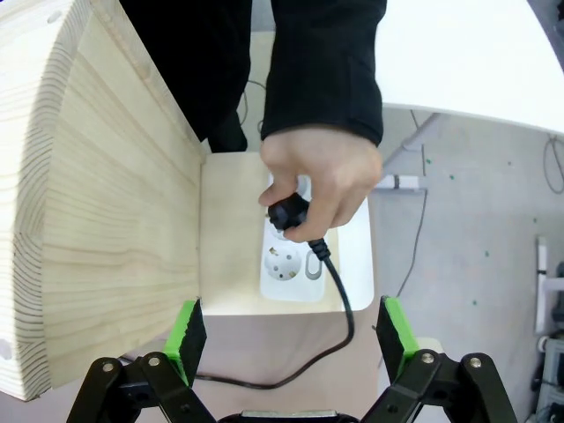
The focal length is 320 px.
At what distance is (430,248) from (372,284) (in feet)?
3.569

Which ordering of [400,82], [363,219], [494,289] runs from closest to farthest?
[363,219]
[400,82]
[494,289]

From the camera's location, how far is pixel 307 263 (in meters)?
0.328

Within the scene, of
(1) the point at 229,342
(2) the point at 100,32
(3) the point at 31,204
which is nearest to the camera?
(3) the point at 31,204

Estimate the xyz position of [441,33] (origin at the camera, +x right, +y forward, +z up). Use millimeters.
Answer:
(312, 499, 366)

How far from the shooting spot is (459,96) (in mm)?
474

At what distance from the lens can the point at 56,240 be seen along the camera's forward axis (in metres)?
0.110

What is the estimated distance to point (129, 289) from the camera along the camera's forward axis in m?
0.181

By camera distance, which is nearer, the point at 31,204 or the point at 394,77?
the point at 31,204

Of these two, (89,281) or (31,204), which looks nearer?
(31,204)

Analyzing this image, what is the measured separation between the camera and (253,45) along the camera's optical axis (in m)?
1.478

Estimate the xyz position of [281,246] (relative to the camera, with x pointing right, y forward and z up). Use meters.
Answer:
(-0.001, 0.332, -0.029)

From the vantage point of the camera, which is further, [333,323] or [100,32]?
[333,323]

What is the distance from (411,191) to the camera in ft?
4.394

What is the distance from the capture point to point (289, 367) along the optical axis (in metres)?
0.396

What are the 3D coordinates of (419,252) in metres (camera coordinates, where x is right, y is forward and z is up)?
(0.593, 1.297, -0.147)

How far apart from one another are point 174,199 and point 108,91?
14.0 cm

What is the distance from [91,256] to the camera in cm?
13.8

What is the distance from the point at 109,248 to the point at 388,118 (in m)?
1.453

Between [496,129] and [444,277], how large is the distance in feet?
2.836

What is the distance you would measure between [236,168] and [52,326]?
1.003 feet

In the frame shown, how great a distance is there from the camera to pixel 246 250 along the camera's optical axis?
0.369 m

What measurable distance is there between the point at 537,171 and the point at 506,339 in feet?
3.063
